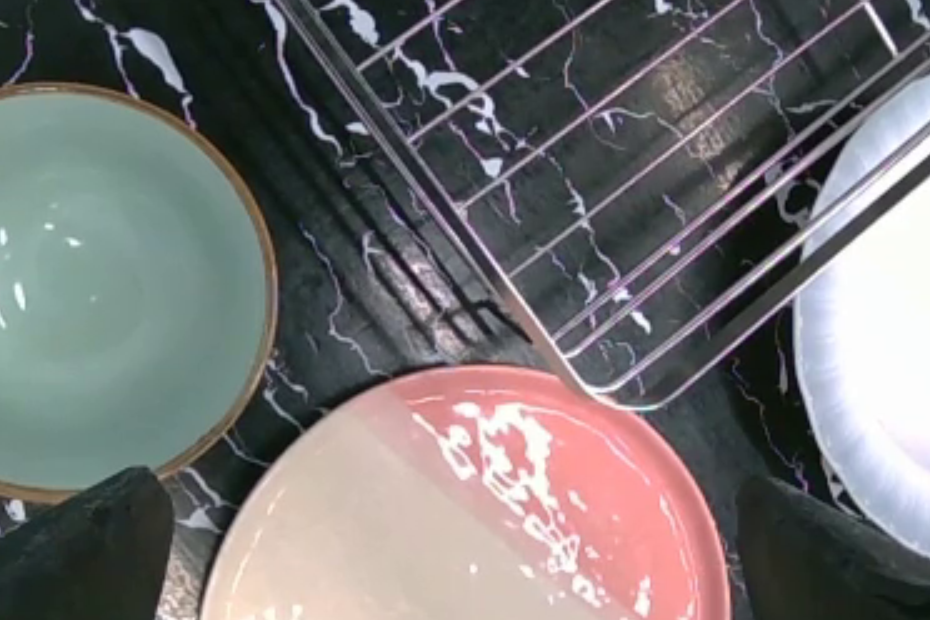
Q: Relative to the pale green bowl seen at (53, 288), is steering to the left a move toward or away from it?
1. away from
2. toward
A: 2
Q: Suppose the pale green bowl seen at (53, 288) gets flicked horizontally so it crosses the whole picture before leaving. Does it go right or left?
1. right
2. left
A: 1
